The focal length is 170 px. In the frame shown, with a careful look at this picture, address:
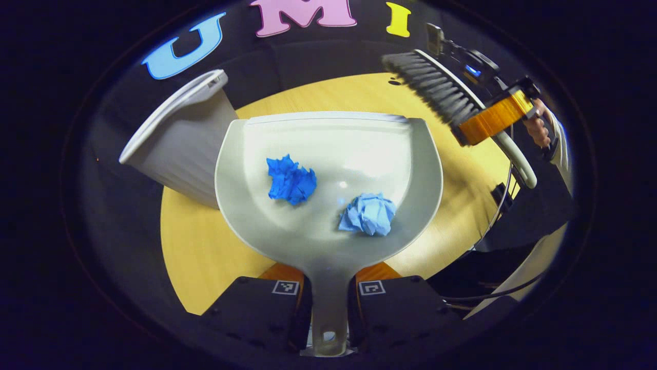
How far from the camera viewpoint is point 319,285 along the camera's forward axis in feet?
0.30

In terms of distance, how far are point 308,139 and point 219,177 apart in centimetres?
8.7

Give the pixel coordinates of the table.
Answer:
[205,252]

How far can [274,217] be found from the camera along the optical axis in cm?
13.9

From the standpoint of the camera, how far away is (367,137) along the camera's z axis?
0.474 ft

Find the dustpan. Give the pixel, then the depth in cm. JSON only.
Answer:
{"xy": [328, 139], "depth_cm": 14.4}

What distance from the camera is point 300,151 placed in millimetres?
146

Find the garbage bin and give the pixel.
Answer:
[179, 144]

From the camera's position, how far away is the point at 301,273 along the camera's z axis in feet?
0.31

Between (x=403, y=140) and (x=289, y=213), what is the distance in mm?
136

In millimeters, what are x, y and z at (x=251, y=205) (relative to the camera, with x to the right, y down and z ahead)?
(-68, 18, 135)

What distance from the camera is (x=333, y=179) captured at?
0.483 ft

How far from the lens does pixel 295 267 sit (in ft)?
0.33

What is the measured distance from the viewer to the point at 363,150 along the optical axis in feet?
0.48

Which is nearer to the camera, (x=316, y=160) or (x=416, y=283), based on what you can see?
(x=416, y=283)

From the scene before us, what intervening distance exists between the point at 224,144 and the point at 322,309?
169 millimetres

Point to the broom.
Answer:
(436, 90)

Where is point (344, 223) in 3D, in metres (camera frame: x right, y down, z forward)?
(0.014, 0.034, 0.136)

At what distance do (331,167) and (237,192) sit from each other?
8.8cm

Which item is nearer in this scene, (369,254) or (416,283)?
(416,283)
